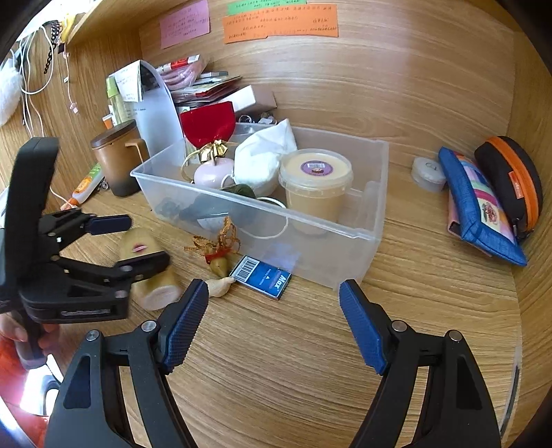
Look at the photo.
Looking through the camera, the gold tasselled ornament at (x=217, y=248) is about 180mm away.
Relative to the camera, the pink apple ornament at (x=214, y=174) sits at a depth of 242mm.
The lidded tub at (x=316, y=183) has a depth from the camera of 165mm.
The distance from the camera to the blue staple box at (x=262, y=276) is 178mm.
